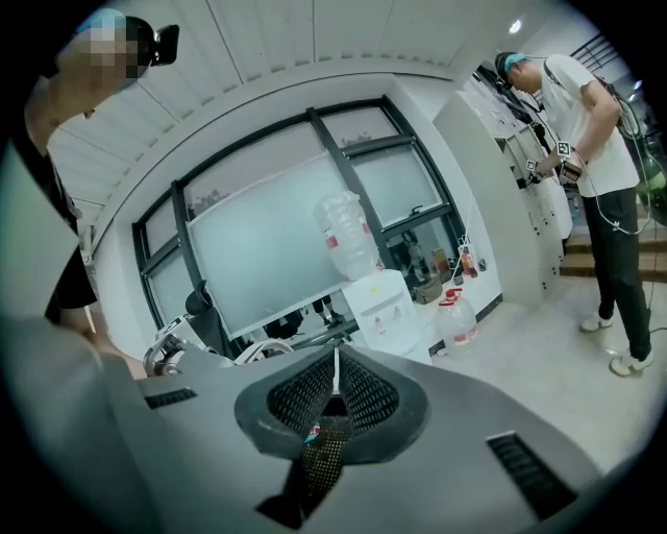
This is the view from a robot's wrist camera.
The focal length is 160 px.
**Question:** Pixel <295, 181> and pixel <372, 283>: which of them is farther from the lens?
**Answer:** pixel <295, 181>

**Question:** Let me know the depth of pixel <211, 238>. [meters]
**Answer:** 1.30m

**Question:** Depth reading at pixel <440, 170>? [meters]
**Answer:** 1.30m

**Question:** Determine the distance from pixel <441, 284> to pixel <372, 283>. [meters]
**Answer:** 0.92m

